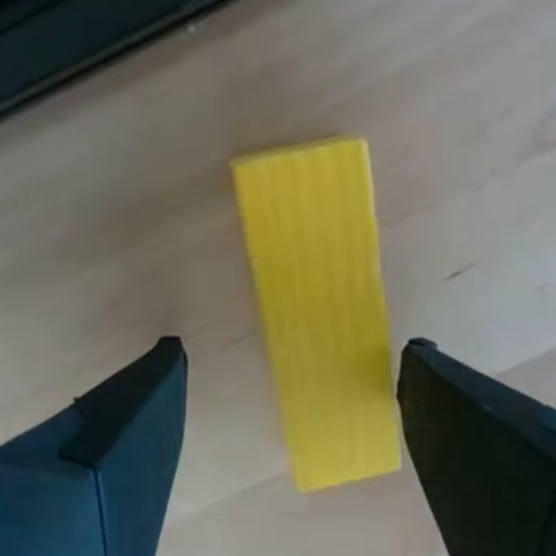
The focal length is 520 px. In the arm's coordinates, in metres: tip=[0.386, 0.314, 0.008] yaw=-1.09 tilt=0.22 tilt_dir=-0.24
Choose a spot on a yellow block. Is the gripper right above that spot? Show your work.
Yellow block: pixel (318, 307)
Going straight down, the gripper lands at: (287, 370)
Gap right in the image ≈ 0.004 m
Gap up in the image ≈ 0.015 m
Image right, in the arm's axes = (cos(yaw), sin(yaw)) = (cos(-1.09), sin(-1.09)) = (0.462, -0.887)
Image up, in the arm's axes = (-sin(yaw), cos(yaw)) = (0.887, 0.462)
Move = gap right * image right + gap up * image up = 0.004 * (0.462, -0.887) + 0.015 * (0.887, 0.462) = (0.015, 0.003) m
Target = tip + move = (0.386, 0.314) + (0.015, 0.003) = (0.401, 0.317) m
Length of the move = sqrt(0.015^2 + 0.003^2) = 0.015 m
Lined up (within 0.02 m)? 0.015 < 0.02, so yes
